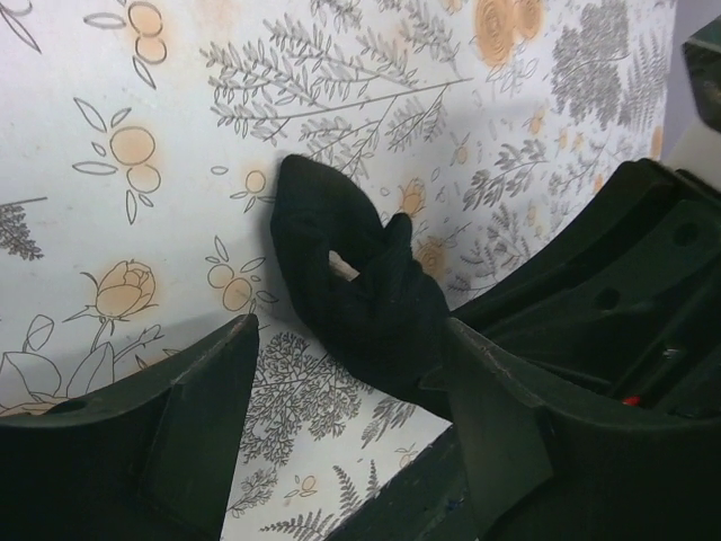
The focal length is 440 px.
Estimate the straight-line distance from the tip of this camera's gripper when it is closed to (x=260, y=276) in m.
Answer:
0.043

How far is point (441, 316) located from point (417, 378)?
29 millimetres

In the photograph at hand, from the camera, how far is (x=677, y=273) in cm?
14.8

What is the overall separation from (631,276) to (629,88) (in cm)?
34.3

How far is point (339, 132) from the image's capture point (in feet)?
0.604

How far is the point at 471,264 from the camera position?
0.889 feet

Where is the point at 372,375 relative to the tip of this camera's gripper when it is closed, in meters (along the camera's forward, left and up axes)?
(0.041, -0.010, -0.026)

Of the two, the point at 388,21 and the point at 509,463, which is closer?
the point at 509,463

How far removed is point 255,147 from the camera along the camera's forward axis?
15.9cm

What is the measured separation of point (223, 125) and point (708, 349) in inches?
7.76

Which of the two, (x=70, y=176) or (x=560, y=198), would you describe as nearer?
(x=70, y=176)

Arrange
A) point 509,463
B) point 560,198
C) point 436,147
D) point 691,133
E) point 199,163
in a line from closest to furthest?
point 509,463
point 199,163
point 691,133
point 436,147
point 560,198

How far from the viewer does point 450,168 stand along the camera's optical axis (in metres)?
0.240

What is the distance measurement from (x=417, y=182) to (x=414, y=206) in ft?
0.041

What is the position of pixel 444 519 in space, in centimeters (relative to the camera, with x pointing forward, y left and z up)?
(30.2, -6.4, -16.8)

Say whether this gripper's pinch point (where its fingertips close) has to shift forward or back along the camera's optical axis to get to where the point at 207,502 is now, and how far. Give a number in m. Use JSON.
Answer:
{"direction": "back", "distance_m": 0.048}

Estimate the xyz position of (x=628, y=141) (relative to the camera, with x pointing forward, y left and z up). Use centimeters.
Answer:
(43.1, -27.3, 13.1)

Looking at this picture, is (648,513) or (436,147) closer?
(648,513)

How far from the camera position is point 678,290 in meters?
0.154

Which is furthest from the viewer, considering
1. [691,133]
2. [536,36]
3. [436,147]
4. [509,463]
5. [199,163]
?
[536,36]

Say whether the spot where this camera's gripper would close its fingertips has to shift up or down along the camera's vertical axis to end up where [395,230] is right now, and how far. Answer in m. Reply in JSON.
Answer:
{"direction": "up", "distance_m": 0.037}

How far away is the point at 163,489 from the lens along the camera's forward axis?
0.078 m

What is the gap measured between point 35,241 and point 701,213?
0.206m

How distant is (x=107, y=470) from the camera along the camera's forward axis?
6.0cm

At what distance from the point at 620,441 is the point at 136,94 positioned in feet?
0.471

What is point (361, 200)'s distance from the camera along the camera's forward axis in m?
0.184

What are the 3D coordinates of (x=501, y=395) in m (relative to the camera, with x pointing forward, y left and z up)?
(0.089, -0.031, -0.024)
